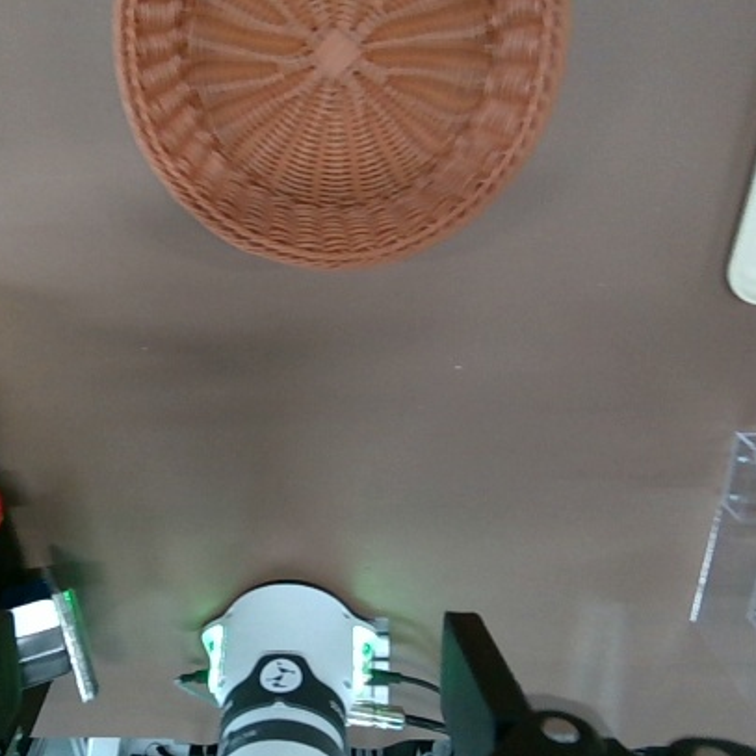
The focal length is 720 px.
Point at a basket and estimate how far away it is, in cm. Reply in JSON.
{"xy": [340, 88], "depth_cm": 51.7}
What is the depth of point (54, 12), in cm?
51.1
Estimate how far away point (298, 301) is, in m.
0.608
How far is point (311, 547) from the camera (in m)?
0.734
